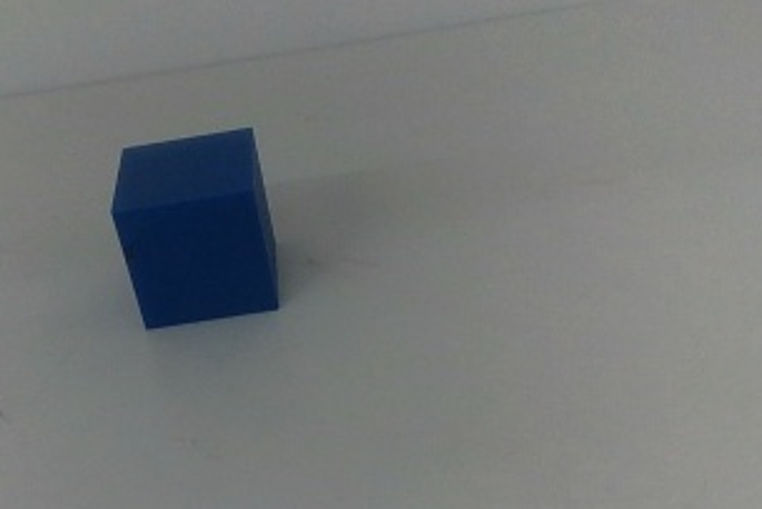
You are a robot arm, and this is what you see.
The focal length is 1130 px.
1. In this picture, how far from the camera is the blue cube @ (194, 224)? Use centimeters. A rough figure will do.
About 40 centimeters.
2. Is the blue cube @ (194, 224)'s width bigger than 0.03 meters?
Yes.
